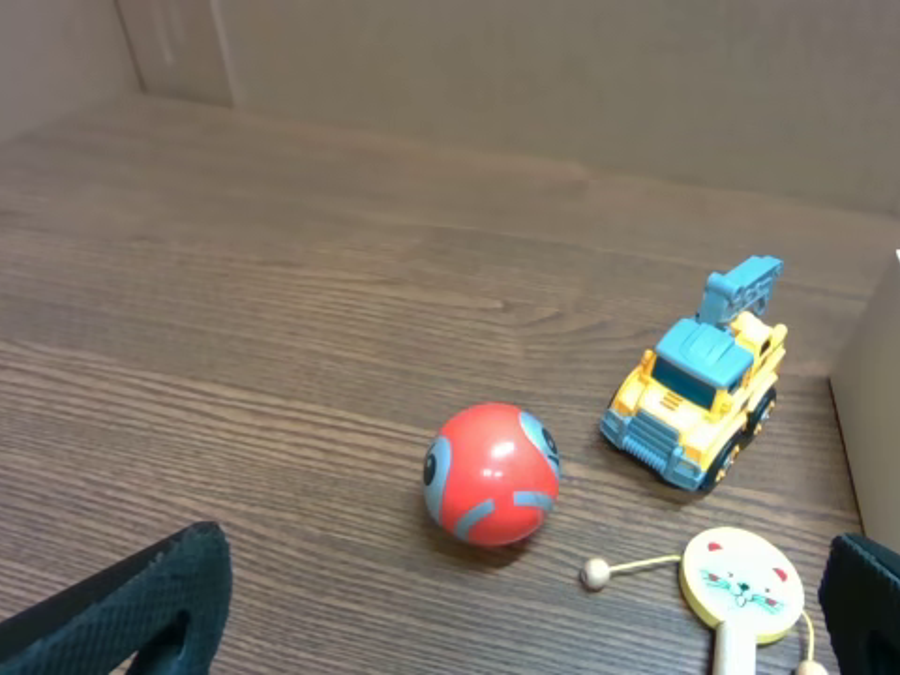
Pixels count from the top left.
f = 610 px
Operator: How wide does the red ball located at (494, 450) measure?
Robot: 54 millimeters
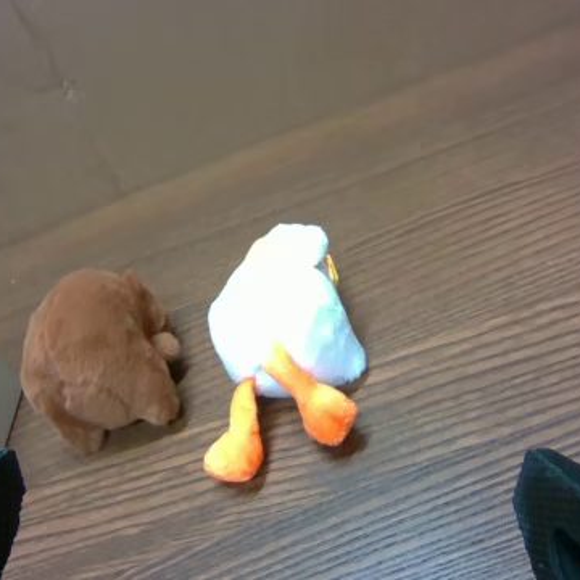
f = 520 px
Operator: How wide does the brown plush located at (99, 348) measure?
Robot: 97 millimeters
